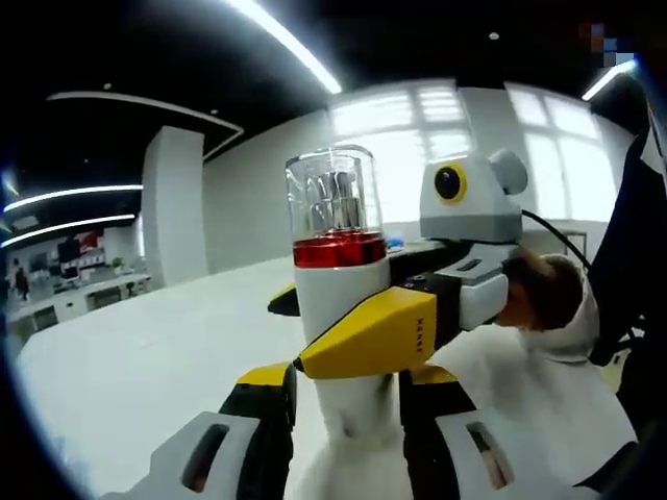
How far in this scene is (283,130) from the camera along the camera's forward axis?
268.4cm

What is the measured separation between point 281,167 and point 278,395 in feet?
10.32

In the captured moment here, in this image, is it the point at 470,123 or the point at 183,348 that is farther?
the point at 470,123

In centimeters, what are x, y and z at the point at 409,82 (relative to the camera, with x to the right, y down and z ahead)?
(81.6, -225.7, 198.5)

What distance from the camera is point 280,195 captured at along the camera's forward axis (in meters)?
2.84

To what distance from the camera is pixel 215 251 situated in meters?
3.49

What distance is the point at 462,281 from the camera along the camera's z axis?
0.274ft

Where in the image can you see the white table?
[125,375]

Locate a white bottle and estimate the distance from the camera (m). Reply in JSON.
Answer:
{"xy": [340, 292], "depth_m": 0.085}

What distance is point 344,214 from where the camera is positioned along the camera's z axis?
0.281 ft

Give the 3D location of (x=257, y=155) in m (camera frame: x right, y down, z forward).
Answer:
(-1.303, -1.635, 2.895)

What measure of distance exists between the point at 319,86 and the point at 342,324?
9.827 feet

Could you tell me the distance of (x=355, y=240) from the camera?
0.09 m

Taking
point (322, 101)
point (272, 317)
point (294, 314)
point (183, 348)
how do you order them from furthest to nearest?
1. point (322, 101)
2. point (272, 317)
3. point (183, 348)
4. point (294, 314)

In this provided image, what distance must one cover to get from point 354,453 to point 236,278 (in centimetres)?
84.5

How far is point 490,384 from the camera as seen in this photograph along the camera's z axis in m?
0.14

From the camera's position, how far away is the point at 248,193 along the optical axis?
9.969 feet

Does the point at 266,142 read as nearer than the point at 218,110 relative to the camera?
No

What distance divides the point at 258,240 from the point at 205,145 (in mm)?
1976
